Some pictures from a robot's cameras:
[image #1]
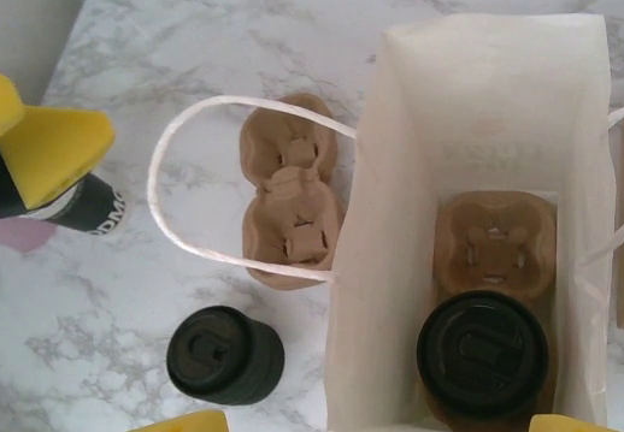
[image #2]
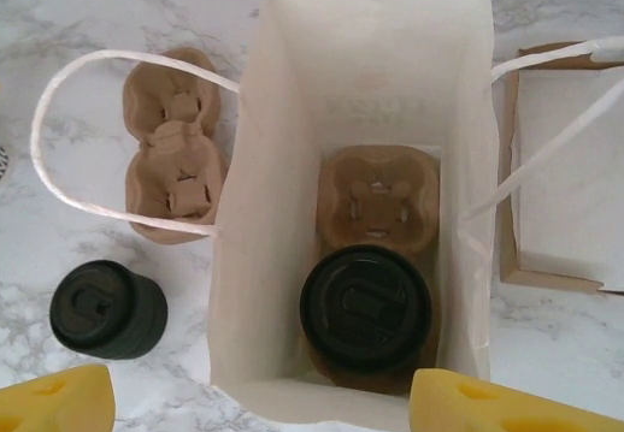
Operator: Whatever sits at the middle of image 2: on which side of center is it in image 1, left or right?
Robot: right
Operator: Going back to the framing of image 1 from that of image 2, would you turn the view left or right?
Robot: left
